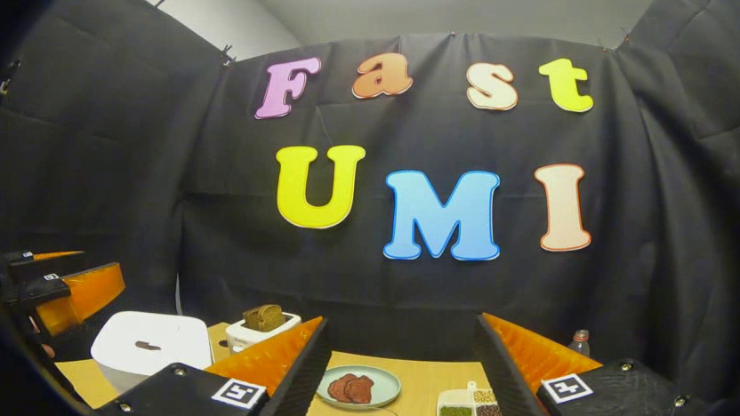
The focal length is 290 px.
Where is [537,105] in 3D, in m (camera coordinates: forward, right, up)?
(0.846, 0.601, 0.425)

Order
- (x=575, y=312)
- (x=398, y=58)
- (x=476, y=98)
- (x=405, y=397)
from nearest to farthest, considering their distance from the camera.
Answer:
(x=405, y=397), (x=575, y=312), (x=476, y=98), (x=398, y=58)

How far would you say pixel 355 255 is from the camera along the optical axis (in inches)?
34.88

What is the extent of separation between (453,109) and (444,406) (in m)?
1.002

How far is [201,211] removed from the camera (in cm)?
99.1

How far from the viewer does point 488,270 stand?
30.87 inches

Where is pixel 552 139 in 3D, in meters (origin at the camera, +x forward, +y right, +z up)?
(0.808, 0.621, 0.268)

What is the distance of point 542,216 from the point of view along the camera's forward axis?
0.770 m

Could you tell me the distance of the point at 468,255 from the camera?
80.9 cm

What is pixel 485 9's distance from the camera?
4.842 feet

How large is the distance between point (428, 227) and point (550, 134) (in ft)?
1.853

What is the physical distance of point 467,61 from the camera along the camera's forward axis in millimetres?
951

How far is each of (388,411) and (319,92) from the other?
118.6 cm

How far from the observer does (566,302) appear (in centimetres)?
69.0

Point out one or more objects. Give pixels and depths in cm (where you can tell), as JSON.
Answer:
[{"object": "bottle", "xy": [580, 344], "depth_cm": 38.2}, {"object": "cooker", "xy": [148, 341]}, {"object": "white toaster", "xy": [246, 333], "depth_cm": 54.0}]

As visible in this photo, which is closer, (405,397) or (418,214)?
(405,397)

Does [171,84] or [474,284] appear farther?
[171,84]

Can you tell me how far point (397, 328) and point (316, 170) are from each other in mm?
646
